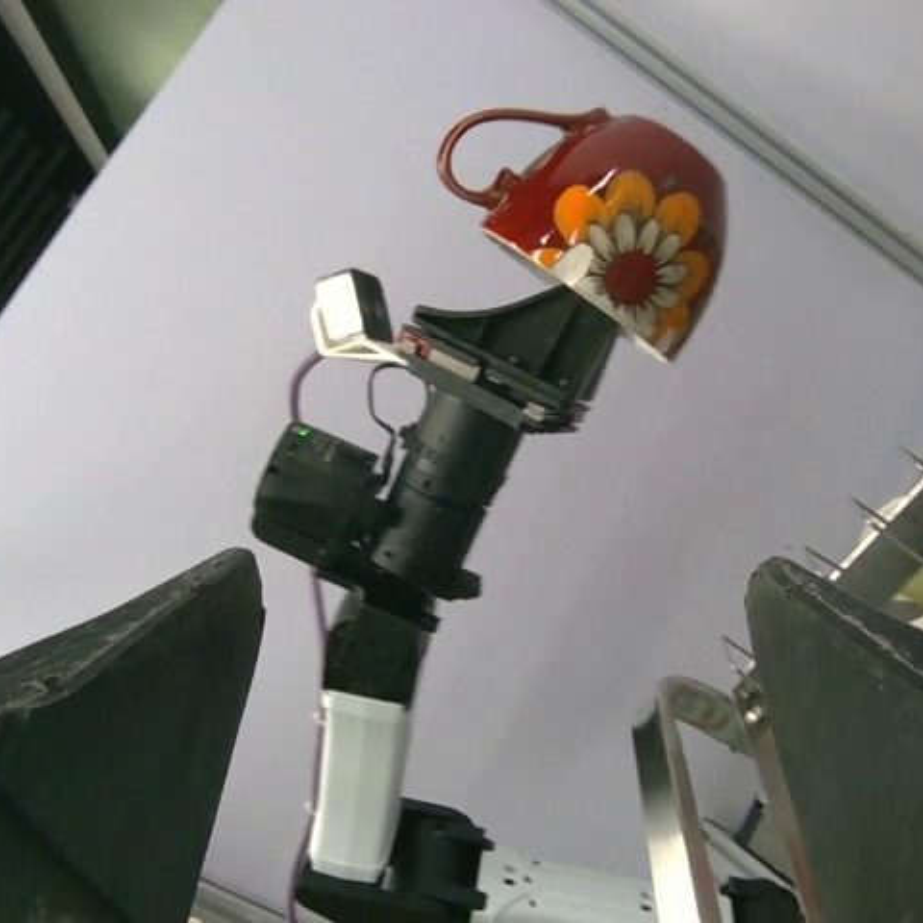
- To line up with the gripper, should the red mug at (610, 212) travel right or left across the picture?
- Left
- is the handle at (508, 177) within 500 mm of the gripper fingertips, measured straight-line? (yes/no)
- Yes
